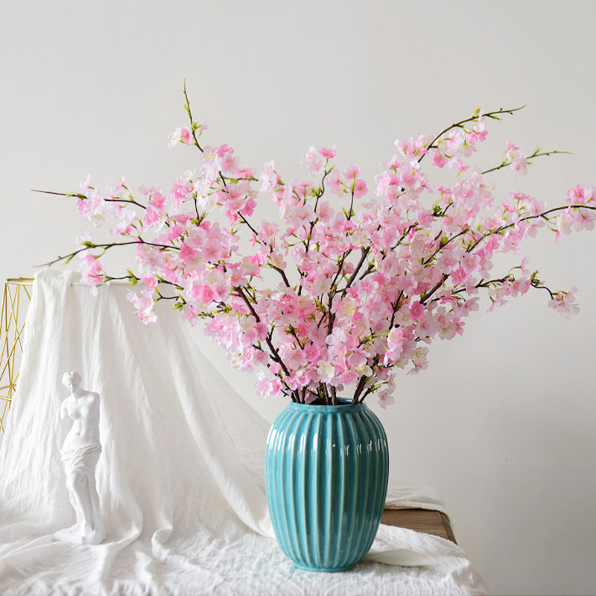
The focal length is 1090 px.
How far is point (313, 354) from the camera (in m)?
1.608
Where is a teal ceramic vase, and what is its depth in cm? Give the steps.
Location: (326, 483)
Edge pixels: (323, 571), (328, 405)
Size in pixels = sqrt((328 - 323)**2 + (571 - 405)**2) = 166 px
Actual size ~ 24.8 cm
Distance from the camera = focal length * actual size / size in pixels = 1090 * 24.8 / 166 = 162.8 cm
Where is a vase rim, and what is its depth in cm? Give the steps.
Location: (328, 408)
Edge pixels: (288, 407), (366, 405)
Size in pixels = sqrt((366 - 288)**2 + (407 - 405)**2) = 78 px
Actual size ~ 11.7 cm
Distance from the camera = focal length * actual size / size in pixels = 1090 * 11.7 / 78 = 163.5 cm
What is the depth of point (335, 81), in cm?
231.6
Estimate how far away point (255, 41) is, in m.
2.324
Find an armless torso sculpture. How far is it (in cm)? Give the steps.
Location: (81, 463)
Edge pixels: (77, 373), (84, 543)
Size in pixels = sqrt((84 - 77)**2 + (543 - 373)**2) = 170 px
Actual size ~ 27.4 cm
Distance from the camera = focal length * actual size / size in pixels = 1090 * 27.4 / 170 = 175.7 cm
